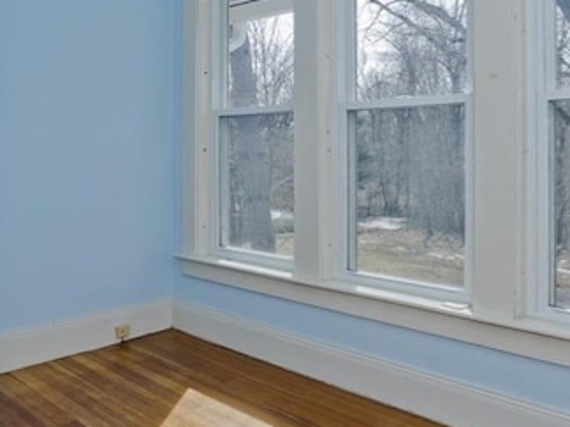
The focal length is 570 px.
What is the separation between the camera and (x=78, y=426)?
7.72ft

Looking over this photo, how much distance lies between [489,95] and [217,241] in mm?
1853

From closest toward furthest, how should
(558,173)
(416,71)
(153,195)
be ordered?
(558,173) < (416,71) < (153,195)

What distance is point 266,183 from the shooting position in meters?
3.19

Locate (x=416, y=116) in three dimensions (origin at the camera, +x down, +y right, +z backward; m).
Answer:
(-0.43, 0.58, -2.50)

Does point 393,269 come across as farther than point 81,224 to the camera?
No

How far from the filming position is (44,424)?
2.37 m

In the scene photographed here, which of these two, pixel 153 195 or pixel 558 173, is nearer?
pixel 558 173

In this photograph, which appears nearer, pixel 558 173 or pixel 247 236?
pixel 558 173

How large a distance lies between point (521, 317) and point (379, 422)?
2.34ft

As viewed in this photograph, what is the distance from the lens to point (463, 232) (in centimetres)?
238

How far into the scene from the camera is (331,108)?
2741 mm

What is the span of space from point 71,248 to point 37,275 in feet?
0.70

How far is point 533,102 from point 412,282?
918 millimetres

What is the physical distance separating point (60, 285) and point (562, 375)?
2.42 metres

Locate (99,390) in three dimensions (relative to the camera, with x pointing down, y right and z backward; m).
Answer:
(0.80, -0.84, -2.68)

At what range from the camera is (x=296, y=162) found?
9.36 ft

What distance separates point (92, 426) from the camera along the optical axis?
235cm

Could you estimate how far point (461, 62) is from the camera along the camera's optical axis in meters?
2.35

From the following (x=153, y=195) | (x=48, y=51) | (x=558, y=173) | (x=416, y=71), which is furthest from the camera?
(x=153, y=195)

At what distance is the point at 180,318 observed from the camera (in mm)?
3546

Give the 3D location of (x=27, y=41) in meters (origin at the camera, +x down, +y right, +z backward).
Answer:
(-0.87, -1.30, -2.88)

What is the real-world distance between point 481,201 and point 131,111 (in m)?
2.07
